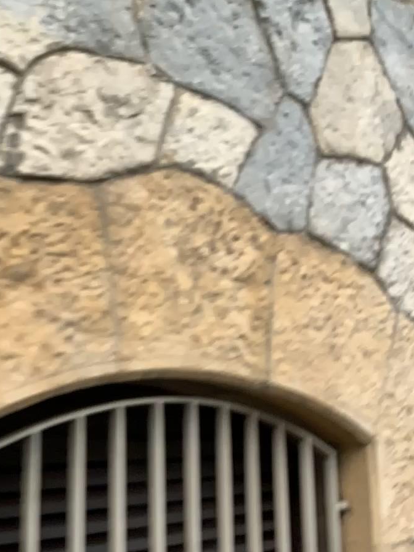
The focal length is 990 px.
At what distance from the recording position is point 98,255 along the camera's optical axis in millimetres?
1934

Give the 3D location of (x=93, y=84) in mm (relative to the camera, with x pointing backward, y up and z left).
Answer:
(-1966, 384, 226)

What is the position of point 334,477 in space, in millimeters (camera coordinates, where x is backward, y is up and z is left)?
(-2485, -497, -316)

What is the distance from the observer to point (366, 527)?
8.24 ft

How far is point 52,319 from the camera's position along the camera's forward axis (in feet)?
5.99

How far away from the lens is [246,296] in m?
2.24

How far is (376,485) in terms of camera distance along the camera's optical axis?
2543mm

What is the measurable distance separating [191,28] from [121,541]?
1119mm

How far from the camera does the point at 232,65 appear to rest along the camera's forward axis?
2315 millimetres

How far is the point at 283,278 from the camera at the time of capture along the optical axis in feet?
7.68

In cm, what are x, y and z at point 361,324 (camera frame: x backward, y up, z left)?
(-256, -12, -40)

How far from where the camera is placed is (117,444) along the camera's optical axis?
1.99m

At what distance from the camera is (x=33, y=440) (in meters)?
1.98
